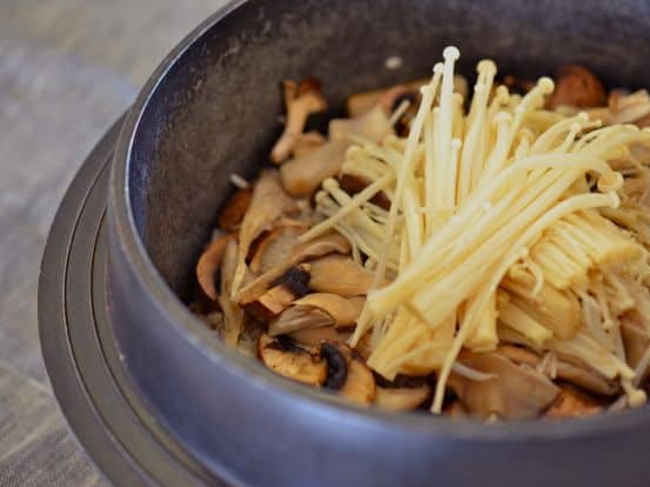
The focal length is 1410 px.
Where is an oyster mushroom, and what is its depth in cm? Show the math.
Location: (260, 220)
Edges: (232, 295), (277, 174)
Apparent size = √((277 - 232)² + (295 - 174)²) = 129 px
True size ≈ 4.2 cm
Distance from the camera = focal length · true size / apparent size = 1410 · 4.2 / 129 = 45.9 cm
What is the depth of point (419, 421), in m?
0.323
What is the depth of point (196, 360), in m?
0.344
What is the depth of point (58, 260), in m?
0.416
